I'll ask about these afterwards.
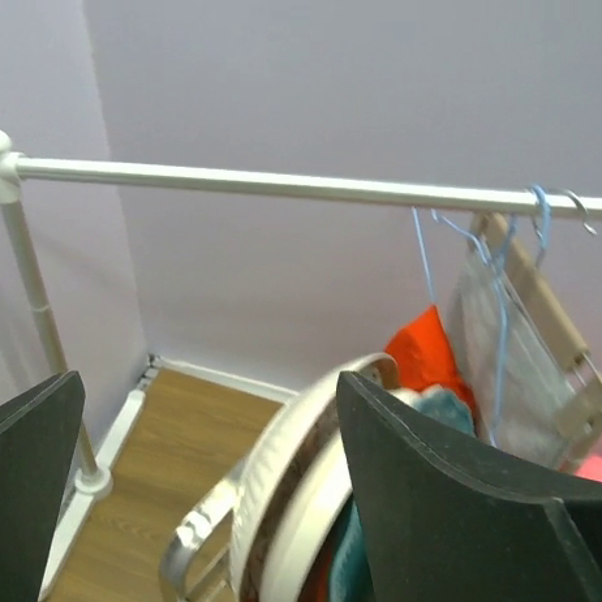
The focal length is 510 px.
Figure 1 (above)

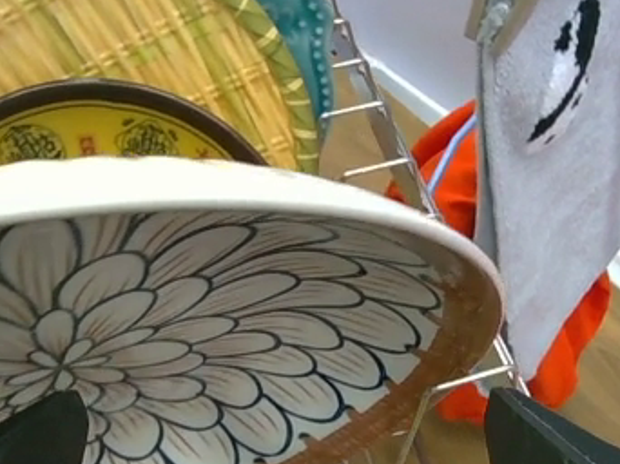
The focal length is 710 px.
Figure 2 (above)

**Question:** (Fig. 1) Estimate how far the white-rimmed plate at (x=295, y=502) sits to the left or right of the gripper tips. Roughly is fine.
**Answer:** right 4 cm

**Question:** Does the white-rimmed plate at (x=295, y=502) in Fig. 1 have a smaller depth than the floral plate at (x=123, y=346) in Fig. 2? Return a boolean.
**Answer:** false

